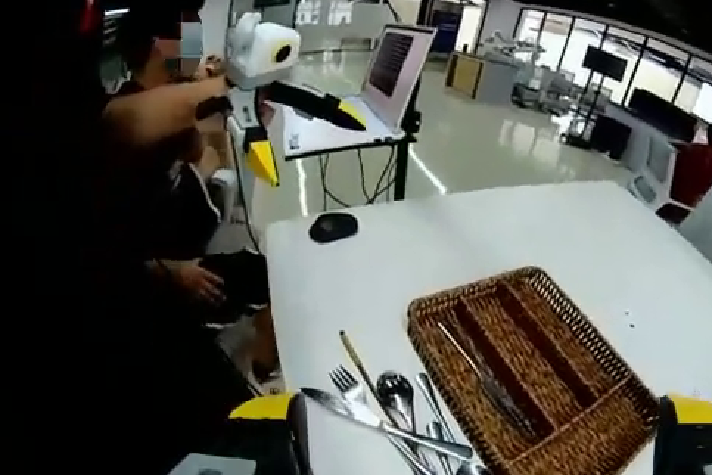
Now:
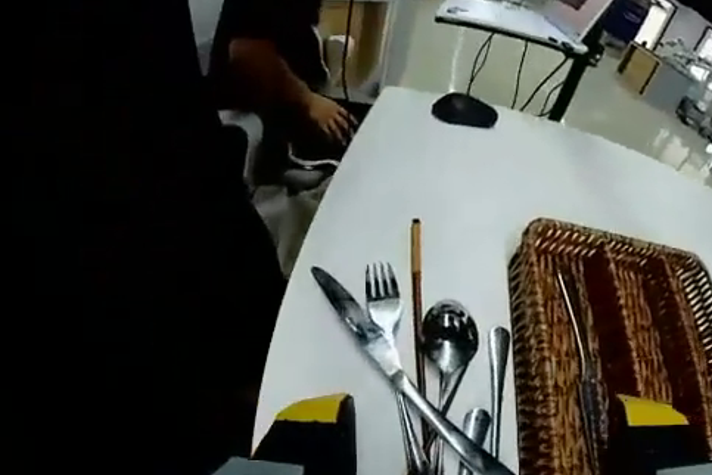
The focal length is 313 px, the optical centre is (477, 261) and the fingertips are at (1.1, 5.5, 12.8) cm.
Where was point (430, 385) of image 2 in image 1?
[399, 422]
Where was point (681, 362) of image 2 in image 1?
[544, 342]
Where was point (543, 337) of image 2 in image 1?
[442, 370]
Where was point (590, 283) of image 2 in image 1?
[462, 321]
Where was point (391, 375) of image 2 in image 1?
[378, 426]
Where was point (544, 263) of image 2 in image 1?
[429, 323]
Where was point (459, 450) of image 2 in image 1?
[433, 447]
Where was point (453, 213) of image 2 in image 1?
[360, 313]
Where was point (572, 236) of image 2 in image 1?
[438, 300]
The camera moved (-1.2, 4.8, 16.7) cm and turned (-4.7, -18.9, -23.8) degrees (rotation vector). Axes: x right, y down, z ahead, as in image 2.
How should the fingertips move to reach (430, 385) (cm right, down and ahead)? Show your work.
In image 1: (399, 422)
Lens distortion: too large to triangulate
Depth by eye: about 21.8 cm
Right of the camera: about -3.5 cm
Down from the camera: about 9.3 cm
Offset = (right, down, depth) - fingertips = (-3.5, 9.3, 21.8) - (1.1, 5.5, 12.8) = (-4.6, 3.8, 9.0) cm
Between the fingers? no
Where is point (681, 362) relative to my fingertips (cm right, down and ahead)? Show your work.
In image 1: (544, 342)
Lens distortion: too large to triangulate
Depth by eye: about 25.1 cm
Right of the camera: about 20.3 cm
Down from the camera: about 10.1 cm
Offset = (right, down, depth) - fingertips = (20.3, 10.1, 25.1) - (1.1, 5.5, 12.8) = (19.2, 4.6, 12.3) cm
Between the fingers? no
